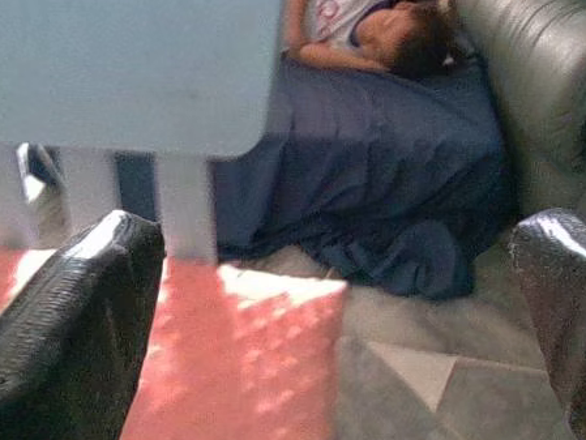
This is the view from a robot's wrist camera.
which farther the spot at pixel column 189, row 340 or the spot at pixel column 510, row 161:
spot at pixel column 510, row 161
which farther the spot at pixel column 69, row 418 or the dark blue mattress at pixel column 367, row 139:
dark blue mattress at pixel column 367, row 139
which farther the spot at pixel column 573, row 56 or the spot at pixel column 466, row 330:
spot at pixel column 466, row 330
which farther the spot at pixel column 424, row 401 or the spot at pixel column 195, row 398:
spot at pixel column 424, row 401
